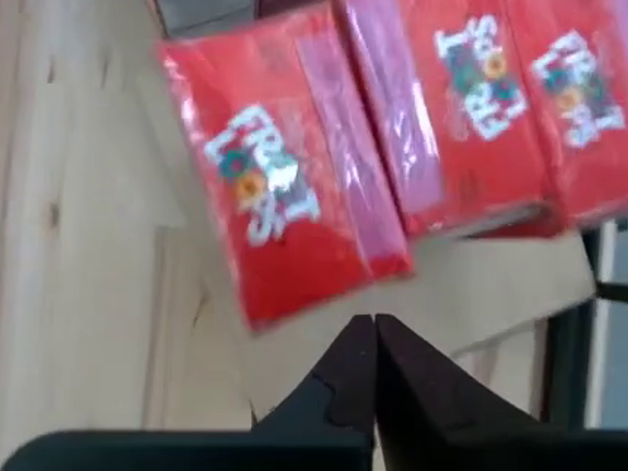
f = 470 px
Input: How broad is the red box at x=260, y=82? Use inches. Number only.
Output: 1.6
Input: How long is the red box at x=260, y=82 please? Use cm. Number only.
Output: 6.4
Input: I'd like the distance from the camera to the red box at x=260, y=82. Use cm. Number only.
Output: 10.8
